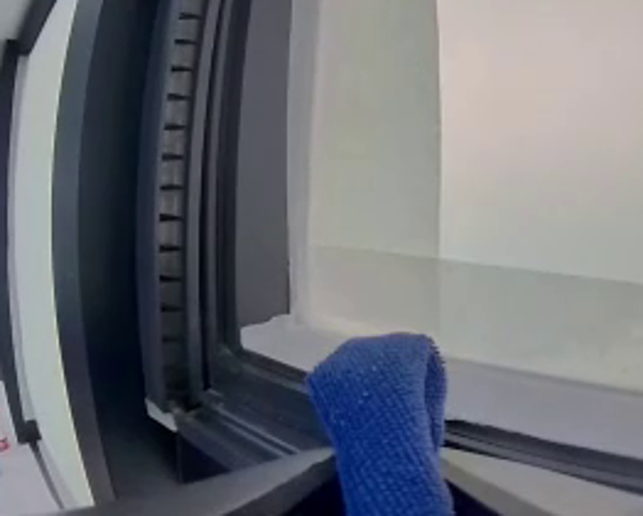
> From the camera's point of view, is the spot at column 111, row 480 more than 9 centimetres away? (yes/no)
Yes.
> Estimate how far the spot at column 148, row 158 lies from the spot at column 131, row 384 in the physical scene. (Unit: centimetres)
~11.8 centimetres.
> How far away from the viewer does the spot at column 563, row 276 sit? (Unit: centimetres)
~12.9 centimetres.
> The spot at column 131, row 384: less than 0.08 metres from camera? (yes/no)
No.
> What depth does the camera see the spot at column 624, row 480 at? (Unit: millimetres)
~69 millimetres.
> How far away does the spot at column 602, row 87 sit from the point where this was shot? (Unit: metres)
~0.114 metres.
